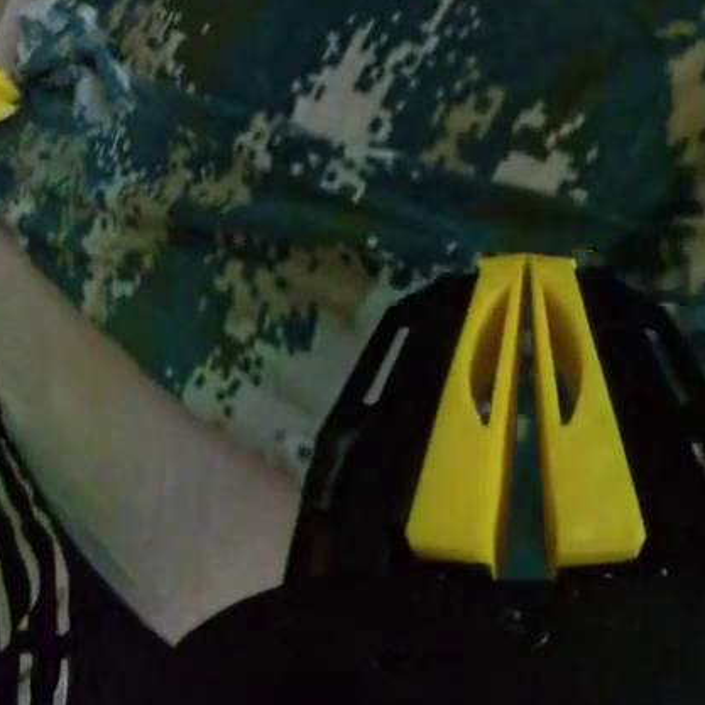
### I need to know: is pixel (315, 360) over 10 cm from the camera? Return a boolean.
true

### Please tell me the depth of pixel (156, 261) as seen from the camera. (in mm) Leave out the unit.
310

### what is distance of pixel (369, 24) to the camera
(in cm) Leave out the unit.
21.8

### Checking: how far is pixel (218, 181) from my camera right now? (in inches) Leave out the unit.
10.8

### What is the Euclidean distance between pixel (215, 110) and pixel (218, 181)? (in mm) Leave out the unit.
47

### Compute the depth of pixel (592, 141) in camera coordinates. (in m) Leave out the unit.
0.172

